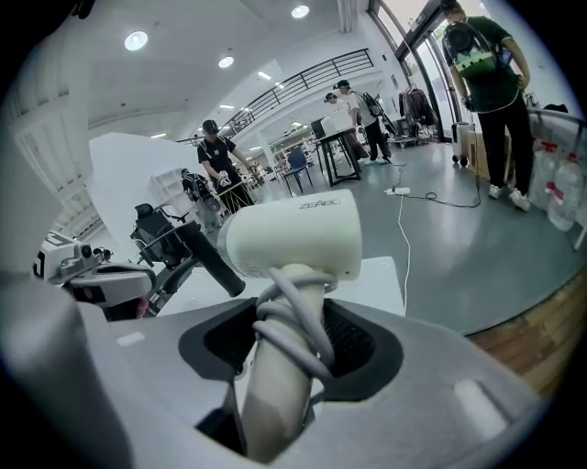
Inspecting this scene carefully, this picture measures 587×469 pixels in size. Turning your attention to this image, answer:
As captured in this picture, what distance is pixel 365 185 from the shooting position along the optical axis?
5.264 ft

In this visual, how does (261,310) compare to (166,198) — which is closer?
(261,310)

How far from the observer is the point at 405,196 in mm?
1065

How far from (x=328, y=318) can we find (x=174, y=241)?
7.188 ft

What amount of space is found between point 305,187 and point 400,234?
2107 millimetres

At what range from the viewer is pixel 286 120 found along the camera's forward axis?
15.575 feet

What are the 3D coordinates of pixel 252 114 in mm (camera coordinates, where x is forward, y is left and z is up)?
(4873, 1666, 5128)

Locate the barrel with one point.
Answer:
(293,234)

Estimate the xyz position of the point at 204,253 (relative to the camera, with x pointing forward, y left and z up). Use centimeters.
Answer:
(22.2, 15.5, -4.0)

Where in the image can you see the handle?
(274, 385)

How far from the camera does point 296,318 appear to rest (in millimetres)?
67

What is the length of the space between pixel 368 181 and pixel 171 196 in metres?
4.026

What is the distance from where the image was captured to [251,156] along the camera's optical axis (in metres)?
5.741

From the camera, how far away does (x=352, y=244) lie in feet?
0.257

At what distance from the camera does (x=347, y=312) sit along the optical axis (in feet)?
0.210

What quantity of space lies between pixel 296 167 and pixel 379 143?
157.5cm

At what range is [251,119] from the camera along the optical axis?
195.57 inches

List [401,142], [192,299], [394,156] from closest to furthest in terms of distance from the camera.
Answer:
[192,299] → [394,156] → [401,142]

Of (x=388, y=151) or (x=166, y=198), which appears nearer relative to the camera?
(x=388, y=151)
